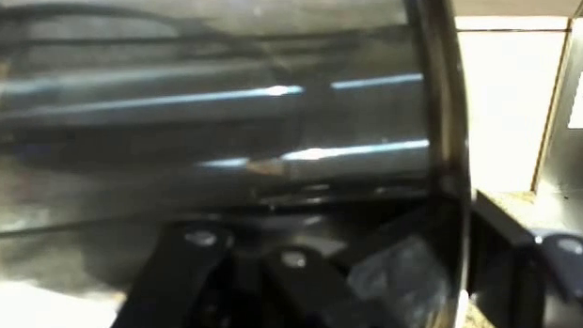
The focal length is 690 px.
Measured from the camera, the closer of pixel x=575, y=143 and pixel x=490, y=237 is pixel x=490, y=237.
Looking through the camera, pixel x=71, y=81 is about 130 mm away.
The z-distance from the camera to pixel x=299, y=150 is 136 mm.
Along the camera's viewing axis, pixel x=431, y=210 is 143 mm out.
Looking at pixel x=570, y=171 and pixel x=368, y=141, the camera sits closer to pixel x=368, y=141.
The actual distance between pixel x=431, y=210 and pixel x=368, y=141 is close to 20 mm.
